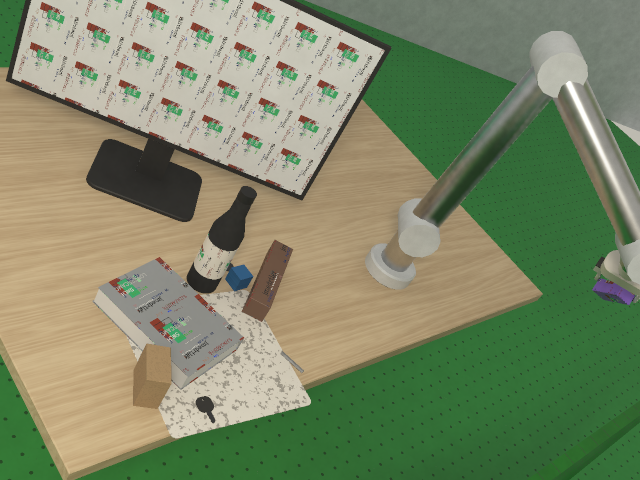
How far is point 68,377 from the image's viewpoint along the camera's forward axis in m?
1.153

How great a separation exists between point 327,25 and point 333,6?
10.588 ft

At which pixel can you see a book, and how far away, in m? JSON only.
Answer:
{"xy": [168, 319], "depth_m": 1.274}

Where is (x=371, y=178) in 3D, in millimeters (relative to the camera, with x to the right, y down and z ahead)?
(134, -160, 1983)

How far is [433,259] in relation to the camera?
6.040ft

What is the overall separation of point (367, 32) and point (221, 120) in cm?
317.0

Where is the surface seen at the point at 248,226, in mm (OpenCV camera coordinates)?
(-151, -29, 1610)

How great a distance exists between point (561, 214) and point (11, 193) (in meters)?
3.064

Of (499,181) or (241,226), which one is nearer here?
(241,226)

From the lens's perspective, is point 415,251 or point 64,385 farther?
point 415,251

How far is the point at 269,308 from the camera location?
139.8 cm

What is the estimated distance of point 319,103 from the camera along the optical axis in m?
1.436

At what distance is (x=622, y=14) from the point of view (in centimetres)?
474.0

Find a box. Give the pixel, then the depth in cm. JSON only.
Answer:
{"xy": [152, 376], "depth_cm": 113.5}

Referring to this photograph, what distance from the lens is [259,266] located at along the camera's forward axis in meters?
1.534

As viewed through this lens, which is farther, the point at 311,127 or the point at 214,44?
the point at 311,127

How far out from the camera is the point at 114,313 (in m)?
1.258

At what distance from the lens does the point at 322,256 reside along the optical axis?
1651 millimetres

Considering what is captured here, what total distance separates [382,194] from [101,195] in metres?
0.754
